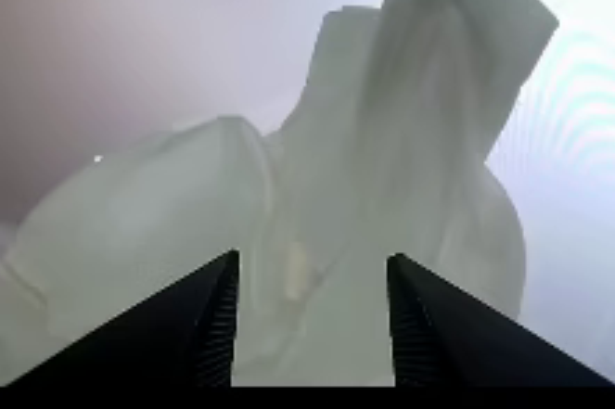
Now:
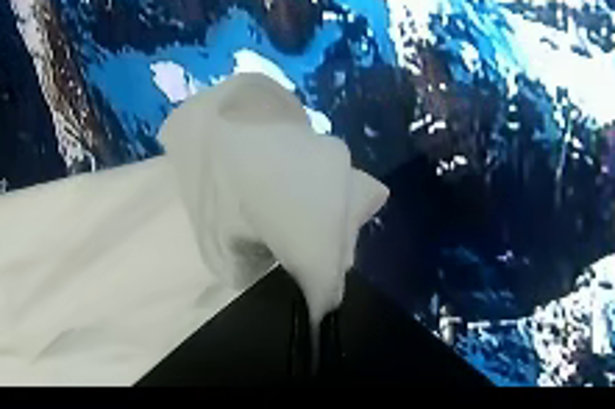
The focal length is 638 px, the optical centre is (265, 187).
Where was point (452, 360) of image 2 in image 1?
on the gripper
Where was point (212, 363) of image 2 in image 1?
on the gripper
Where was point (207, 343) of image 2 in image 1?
on the gripper
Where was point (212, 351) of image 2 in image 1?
on the gripper
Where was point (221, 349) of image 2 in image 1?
on the gripper
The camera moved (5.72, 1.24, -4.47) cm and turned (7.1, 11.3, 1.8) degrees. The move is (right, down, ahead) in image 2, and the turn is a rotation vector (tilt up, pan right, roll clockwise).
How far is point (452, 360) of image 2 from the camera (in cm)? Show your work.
In image 1: it moves with the camera, so can't triangulate
Estimated depth ≈ 11.1 cm
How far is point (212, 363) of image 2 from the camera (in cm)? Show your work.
In image 1: it moves with the camera, so can't triangulate
Estimated depth ≈ 10.9 cm
